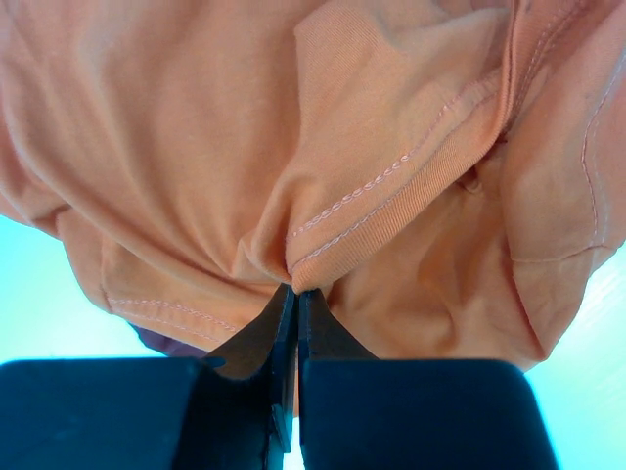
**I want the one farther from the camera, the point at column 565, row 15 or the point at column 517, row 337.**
the point at column 517, row 337

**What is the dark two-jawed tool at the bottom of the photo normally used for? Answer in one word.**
Gripping

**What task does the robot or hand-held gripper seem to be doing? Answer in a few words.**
Picking up a garment

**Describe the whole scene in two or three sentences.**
A dark two-fingered gripper at the bottom of the view is pinching a piece of orange fabric by a stitched edge. The cloth hangs in loose folds and fills most of the picture, with pale stitching along its hems. Behind it is a bright, pale cyan background.

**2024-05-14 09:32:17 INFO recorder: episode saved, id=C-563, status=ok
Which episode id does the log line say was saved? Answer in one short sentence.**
The saved episode id is C-563.

